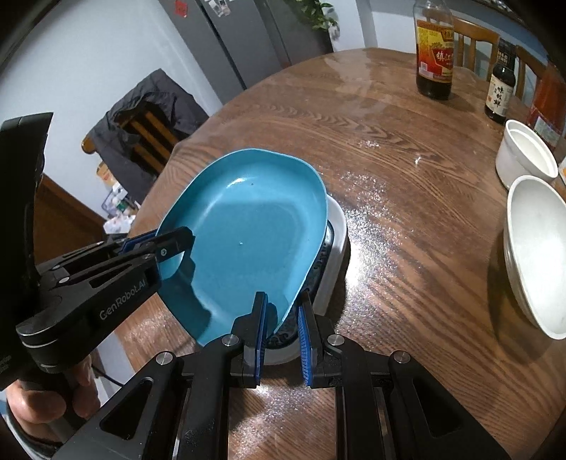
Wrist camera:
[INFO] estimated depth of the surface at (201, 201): 6.8 in
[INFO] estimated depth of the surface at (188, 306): 5.4 in
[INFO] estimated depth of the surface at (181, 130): 30.6 in
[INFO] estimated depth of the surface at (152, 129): 27.5 in
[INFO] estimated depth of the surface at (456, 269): 5.5 in
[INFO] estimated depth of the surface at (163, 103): 25.8 in
